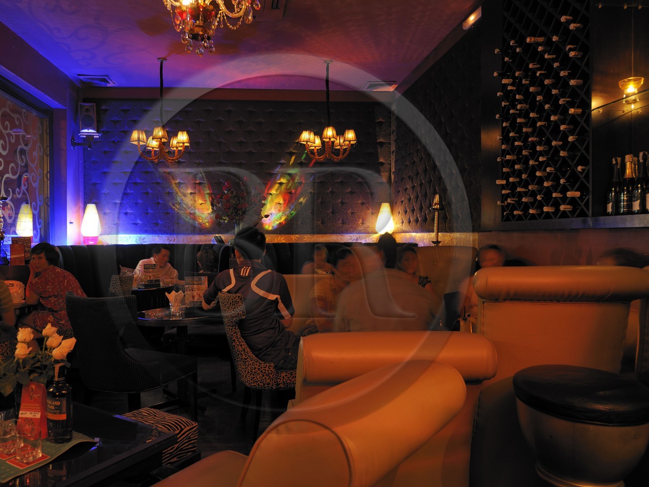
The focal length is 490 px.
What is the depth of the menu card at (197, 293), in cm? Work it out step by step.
Edges: (196, 276), (196, 306)
Physical size: about 24.2 cm
Apparent size = 306 - 276 = 30 px
Depth = focal length * physical size / apparent size = 490 * 24.2 / 30 = 395.3 cm
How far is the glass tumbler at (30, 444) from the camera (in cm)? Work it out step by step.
Edges: (28, 418), (28, 465)
Physical size: about 14.6 cm
Apparent size = 465 - 418 = 47 px
Depth = focal length * physical size / apparent size = 490 * 14.6 / 47 = 152.2 cm
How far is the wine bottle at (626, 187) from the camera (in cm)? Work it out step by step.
Edges: (630, 154), (624, 214)
Physical size: about 30.6 cm
Apparent size = sqrt((630 - 624)^2 + (214 - 154)^2) = 60 px
Depth = focal length * physical size / apparent size = 490 * 30.6 / 60 = 249.9 cm
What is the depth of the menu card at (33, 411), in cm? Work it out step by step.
Edges: (40, 383), (42, 438)
Physical size: about 20.0 cm
Apparent size = sqrt((42 - 40)^2 + (438 - 383)^2) = 55 px
Depth = focal length * physical size / apparent size = 490 * 20.0 / 55 = 178.2 cm
